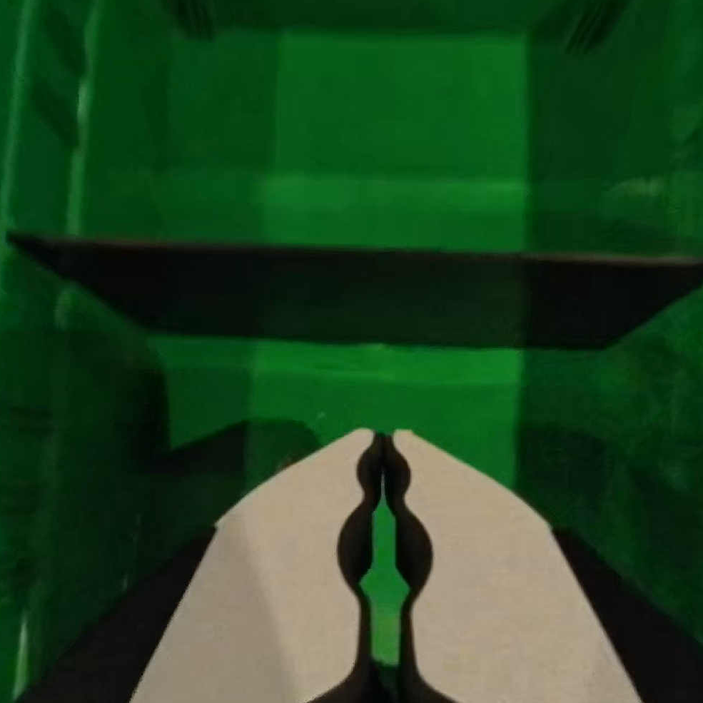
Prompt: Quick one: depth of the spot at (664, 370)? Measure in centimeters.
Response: Approx. 17.9 cm

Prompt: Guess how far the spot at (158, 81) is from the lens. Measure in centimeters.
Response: Approx. 26.5 cm

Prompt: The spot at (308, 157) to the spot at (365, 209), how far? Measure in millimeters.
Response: Approx. 33 mm

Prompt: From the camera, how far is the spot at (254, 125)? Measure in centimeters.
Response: Approx. 26.8 cm

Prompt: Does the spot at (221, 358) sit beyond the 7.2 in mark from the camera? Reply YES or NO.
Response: YES

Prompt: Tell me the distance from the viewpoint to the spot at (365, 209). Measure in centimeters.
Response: Approx. 25.4 cm

